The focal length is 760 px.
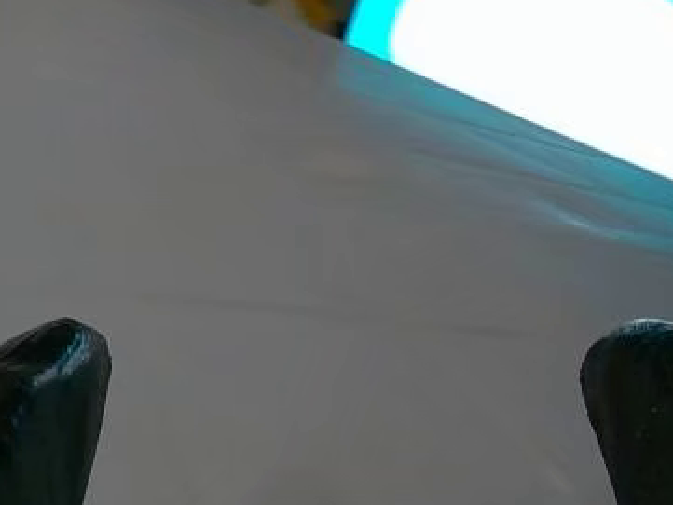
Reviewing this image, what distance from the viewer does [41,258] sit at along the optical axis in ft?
0.752

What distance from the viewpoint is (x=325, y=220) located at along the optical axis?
0.331m

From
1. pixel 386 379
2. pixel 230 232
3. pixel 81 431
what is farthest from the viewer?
pixel 230 232

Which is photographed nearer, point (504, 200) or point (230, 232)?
point (230, 232)

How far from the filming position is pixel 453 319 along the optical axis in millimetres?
282

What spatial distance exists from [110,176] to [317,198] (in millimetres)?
98

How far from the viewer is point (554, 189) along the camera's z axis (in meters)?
0.508

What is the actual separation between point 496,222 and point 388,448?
0.750ft

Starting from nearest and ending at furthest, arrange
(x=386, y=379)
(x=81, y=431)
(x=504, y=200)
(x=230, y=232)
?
(x=81, y=431)
(x=386, y=379)
(x=230, y=232)
(x=504, y=200)

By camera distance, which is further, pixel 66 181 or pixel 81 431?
pixel 66 181

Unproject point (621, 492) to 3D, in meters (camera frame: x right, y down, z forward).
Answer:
(0.035, 0.030, 0.094)

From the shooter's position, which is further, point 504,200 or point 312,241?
point 504,200

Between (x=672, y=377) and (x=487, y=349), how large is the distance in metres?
0.183

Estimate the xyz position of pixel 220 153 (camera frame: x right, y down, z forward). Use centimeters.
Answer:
(-5.7, -4.8, 36.9)

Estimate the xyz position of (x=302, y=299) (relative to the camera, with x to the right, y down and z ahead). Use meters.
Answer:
(-0.012, 0.016, 0.258)

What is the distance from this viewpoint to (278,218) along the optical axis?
12.49 inches

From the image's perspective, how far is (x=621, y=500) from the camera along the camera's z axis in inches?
3.72

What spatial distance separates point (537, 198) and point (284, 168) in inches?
7.02

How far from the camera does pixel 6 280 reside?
0.693 ft

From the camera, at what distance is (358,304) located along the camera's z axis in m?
0.269

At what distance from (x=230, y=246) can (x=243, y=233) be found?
0.049 ft

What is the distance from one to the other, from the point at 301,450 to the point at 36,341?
111mm

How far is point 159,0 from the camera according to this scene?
0.688 m
